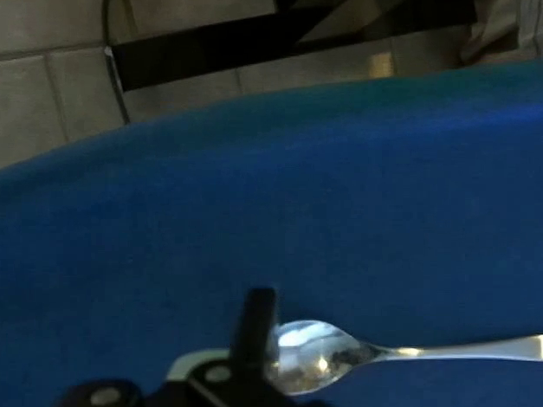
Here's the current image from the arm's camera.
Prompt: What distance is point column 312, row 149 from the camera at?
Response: I'd say 0.299 m.

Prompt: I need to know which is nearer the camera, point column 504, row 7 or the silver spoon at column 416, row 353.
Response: The silver spoon at column 416, row 353, by the look of it.

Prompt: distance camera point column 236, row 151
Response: Depth: 0.291 m.

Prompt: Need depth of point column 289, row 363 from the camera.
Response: I'd say 0.279 m.

